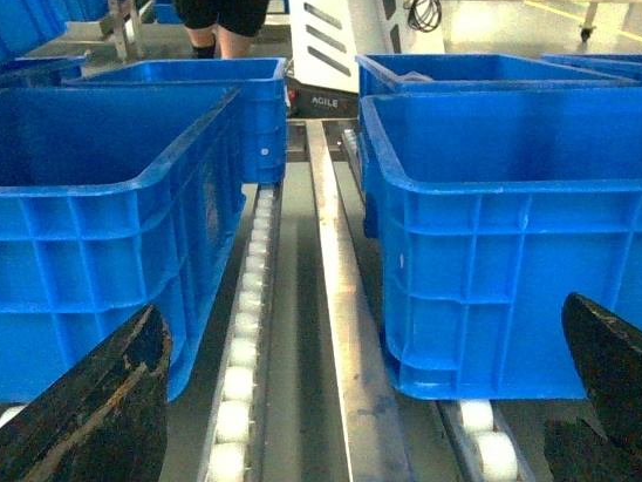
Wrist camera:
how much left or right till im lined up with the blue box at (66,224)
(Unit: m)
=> 0.154 metres to the left.
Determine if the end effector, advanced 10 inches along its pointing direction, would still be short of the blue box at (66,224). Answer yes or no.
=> No.
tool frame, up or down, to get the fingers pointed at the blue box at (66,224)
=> Down.
